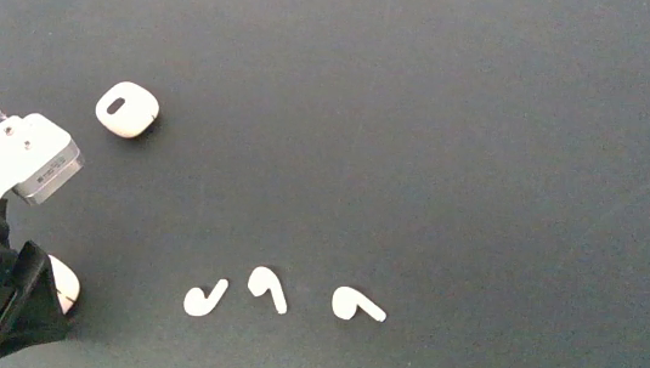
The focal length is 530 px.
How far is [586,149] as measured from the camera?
364 millimetres

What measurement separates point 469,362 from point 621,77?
230mm

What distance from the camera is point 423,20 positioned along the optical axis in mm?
448

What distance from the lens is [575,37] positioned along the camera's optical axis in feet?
1.360

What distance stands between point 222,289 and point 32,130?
15.5 cm

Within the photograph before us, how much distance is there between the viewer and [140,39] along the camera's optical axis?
0.493 metres

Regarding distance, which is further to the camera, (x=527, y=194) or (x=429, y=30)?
(x=429, y=30)

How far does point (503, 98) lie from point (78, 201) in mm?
333

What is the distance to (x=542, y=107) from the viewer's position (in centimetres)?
38.6

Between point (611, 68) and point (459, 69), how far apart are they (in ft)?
0.332

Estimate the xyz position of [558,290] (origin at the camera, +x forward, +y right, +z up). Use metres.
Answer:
(0.321, 0.130, -0.060)

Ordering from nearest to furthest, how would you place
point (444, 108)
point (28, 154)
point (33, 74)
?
point (28, 154) → point (444, 108) → point (33, 74)

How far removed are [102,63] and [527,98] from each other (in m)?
0.374

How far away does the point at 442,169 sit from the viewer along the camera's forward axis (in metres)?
0.371

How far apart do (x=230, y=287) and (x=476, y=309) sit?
0.151 m

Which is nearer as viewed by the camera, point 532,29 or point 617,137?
point 617,137

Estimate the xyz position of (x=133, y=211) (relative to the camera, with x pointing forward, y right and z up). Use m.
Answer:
(0.388, -0.146, -0.022)

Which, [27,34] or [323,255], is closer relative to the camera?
[323,255]

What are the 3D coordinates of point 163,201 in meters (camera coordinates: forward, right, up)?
(0.390, -0.123, -0.013)

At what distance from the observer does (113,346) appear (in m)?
0.336

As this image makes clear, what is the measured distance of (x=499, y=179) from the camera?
0.362 meters

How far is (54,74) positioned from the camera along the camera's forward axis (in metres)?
0.485

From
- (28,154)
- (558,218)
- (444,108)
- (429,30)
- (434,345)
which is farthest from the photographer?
(429,30)
